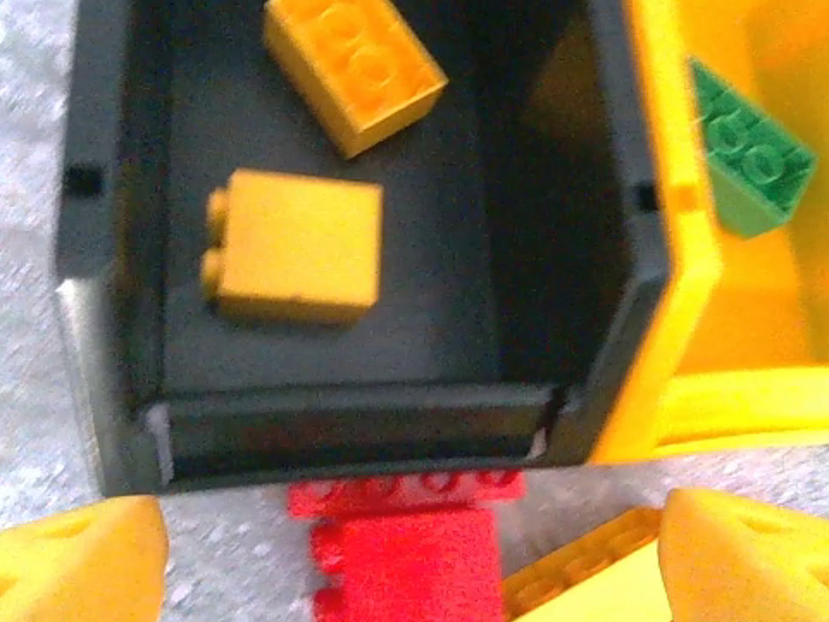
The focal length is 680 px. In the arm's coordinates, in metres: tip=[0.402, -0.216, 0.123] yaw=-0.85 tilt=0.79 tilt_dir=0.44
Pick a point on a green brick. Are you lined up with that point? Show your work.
Green brick: pixel (745, 145)
Going straight down, the gripper lands at: (318, 512)
Gap right in the picture ≈ 0.145 m
Gap up in the picture ≈ 0.121 m
Picture right, in the arm's axes = (cos(yaw), sin(yaw)) = (cos(-0.85), sin(-0.85)) = (0.660, -0.751)
Picture up, in the arm's axes = (-sin(yaw), cos(yaw)) = (0.751, 0.660)
Move = gap right * picture right + gap up * picture up = 0.145 * (0.660, -0.751) + 0.121 * (0.751, 0.660) = (0.187, -0.029) m
New position = tip + move = (0.402, -0.216) + (0.187, -0.029) = (0.589, -0.245) m
Length of the move = sqrt(0.187^2 + (-0.029)^2) = 0.189 m
Lined up (within 0.02 m)? 0.189 >= 0.02, so no
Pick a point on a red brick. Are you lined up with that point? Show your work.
Red brick: pixel (409, 579)
Going straight down, the gripper lands at: (318, 512)
Gap right in the picture ≈ 0.021 m
Gap up in the picture ≈ -0.016 m
Picture right, in the arm's axes = (cos(yaw), sin(yaw)) = (cos(-0.85), sin(-0.85)) = (0.660, -0.751)
Picture up, in the arm's axes = (-sin(yaw), cos(yaw)) = (0.751, 0.660)
Move = gap right * picture right + gap up * picture up = 0.021 * (0.660, -0.751) + (-0.016) * (0.751, 0.660) = (0.002, -0.026) m
New position = tip + move = (0.402, -0.216) + (0.002, -0.026) = (0.404, -0.242) m
Length of the move = sqrt(0.002^2 + (-0.026)^2) = 0.026 m
Lined up (within 0.02 m)? 0.026 >= 0.02, so no
